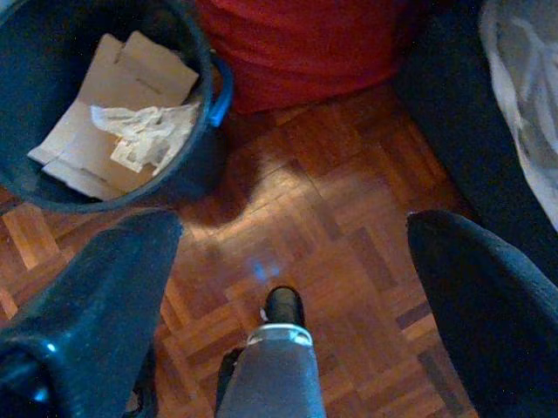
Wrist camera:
Q1. Find the distance between the point at <512, 52> and the point at <343, 100>. [cm]
A1. Best guess: 31.7 cm.

Q2. I want to know how far the point at <336, 134> is from the point at <104, 131>. [cm]
A2. Roughly 40.0 cm.

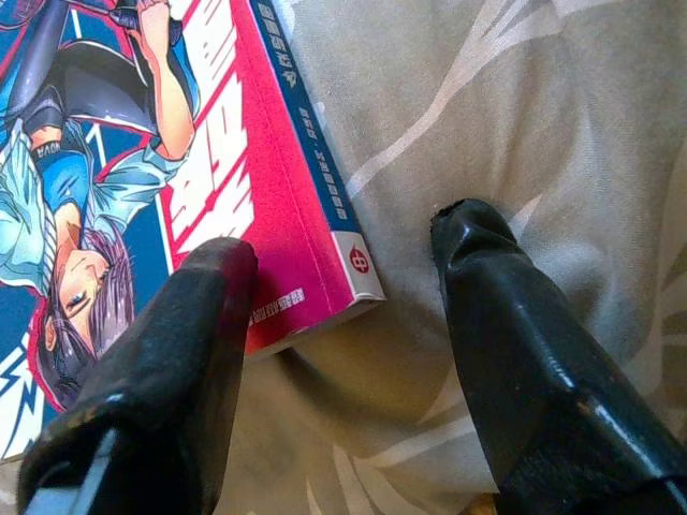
Q3. Find the distance between the point at <622, 27> and the point at <393, 52>. [cm]
A3. Best guess: 4.7 cm.

Q4. I want to know how far the point at <189, 229> is from the point at <528, 83>. [cm]
A4. Roughly 9.4 cm.

